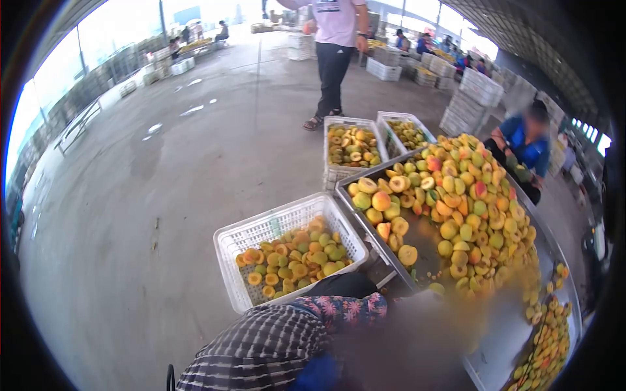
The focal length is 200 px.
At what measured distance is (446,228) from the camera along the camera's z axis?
58.8cm

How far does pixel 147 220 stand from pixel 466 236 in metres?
1.677

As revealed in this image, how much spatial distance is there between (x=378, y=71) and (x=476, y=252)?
3.105m

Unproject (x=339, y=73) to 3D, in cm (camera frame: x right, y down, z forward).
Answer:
(21.1, -90.5, 133.2)

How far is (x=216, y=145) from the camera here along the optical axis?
1486 mm

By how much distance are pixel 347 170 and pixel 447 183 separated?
21.00 inches

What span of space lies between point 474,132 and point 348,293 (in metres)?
2.480

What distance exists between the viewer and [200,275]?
0.852m

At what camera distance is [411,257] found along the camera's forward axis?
0.531 metres

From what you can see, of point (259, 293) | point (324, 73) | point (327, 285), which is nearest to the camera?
point (327, 285)

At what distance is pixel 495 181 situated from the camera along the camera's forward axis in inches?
21.87

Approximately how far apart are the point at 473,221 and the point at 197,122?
7.846 ft

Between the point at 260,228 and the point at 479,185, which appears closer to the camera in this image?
the point at 479,185

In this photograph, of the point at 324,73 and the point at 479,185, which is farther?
the point at 324,73

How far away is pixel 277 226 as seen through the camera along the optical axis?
90.2 centimetres

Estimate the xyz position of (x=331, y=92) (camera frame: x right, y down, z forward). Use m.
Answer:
(0.154, -0.806, 1.480)

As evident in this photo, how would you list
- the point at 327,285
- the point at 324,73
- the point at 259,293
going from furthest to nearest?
the point at 324,73 > the point at 259,293 > the point at 327,285

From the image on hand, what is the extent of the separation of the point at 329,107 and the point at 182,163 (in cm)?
130.1

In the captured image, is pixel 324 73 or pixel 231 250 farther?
pixel 324 73

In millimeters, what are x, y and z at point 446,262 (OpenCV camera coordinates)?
(471, 248, 560)

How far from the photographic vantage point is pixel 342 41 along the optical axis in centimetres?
113.4

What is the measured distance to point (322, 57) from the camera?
126.5 cm

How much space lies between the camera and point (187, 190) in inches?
46.62
